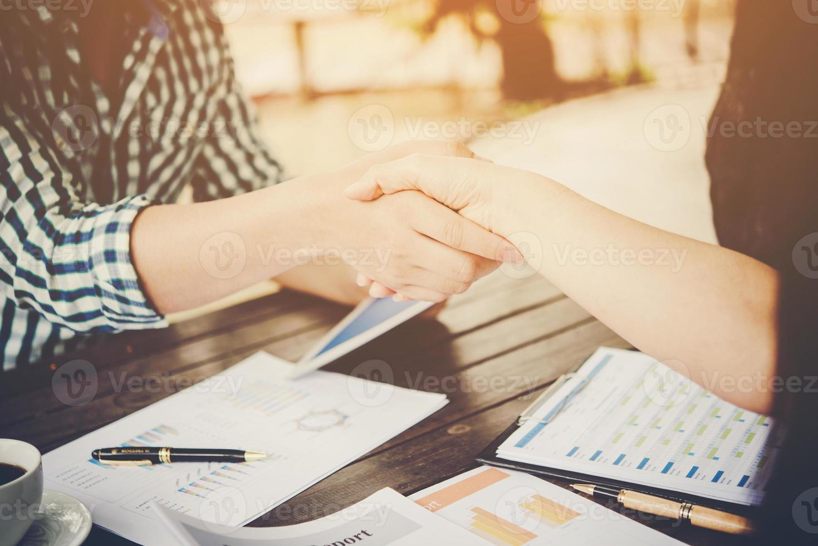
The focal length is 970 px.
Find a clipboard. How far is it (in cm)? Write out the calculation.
Pixel: (591, 479)
Opposite edges: (500, 434), (758, 516)
Size in pixels = √((758 − 500)² + (516 − 434)²) = 271 px
Physical size ≈ 22.5 cm
Depth = focal length × physical size / size in pixels = 970 × 22.5 / 271 = 80.5 cm
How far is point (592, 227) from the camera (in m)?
0.860
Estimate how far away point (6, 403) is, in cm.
100.2
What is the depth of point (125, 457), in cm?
85.9
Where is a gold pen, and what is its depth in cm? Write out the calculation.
Pixel: (672, 508)
Opposite edges: (571, 484), (754, 528)
Size in pixels = √((754 − 571)² + (528 − 484)²) = 188 px
Physical size ≈ 14.4 cm
Depth = focal length × physical size / size in pixels = 970 × 14.4 / 188 = 74.3 cm
